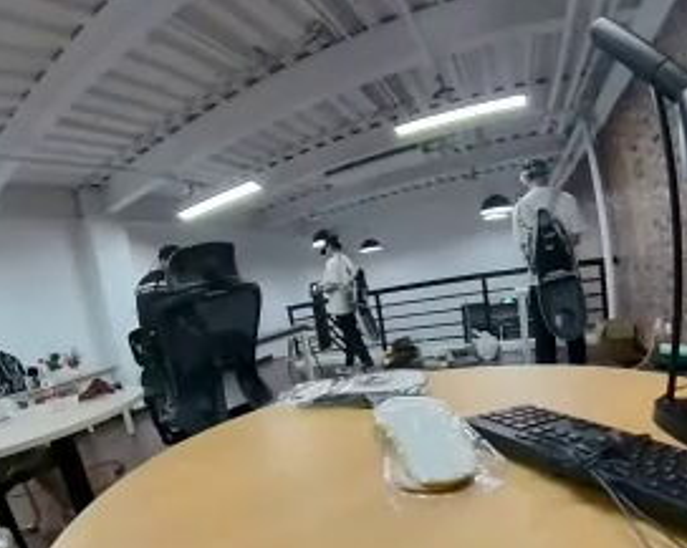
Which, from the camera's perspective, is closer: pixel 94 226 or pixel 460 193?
pixel 94 226

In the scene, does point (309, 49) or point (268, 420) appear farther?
point (309, 49)

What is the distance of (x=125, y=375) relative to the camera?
13.214 feet

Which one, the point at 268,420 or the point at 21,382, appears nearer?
the point at 268,420

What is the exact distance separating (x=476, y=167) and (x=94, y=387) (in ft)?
17.627

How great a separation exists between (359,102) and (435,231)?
83.81 inches

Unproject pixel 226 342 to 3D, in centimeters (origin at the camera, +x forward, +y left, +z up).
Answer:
(156.7, 50.0, -27.8)

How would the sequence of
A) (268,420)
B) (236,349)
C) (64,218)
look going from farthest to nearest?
(64,218) → (236,349) → (268,420)

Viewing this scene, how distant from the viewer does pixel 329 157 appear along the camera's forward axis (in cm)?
508.8

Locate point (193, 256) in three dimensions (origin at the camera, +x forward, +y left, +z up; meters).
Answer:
(1.499, 0.598, 0.091)

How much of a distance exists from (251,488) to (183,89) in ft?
11.850

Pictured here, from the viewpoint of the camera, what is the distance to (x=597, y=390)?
593 mm

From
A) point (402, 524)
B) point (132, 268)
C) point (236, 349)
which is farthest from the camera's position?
point (132, 268)

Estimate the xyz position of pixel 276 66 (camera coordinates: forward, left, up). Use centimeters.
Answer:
(328.7, 51.7, 180.8)

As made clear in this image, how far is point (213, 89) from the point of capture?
10.979 feet

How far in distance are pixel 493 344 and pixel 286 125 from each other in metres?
3.346

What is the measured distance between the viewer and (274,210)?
547.2 centimetres

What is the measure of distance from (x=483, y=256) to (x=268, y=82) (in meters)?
3.519

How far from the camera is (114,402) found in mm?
1160

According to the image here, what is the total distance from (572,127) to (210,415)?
17.142 feet

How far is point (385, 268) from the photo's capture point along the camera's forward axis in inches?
228.50

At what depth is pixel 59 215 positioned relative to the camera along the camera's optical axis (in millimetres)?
3937

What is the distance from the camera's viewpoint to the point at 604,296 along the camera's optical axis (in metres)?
4.290
